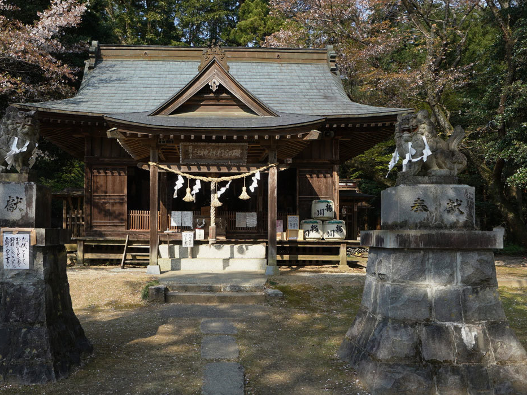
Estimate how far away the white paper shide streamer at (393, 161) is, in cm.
527.0
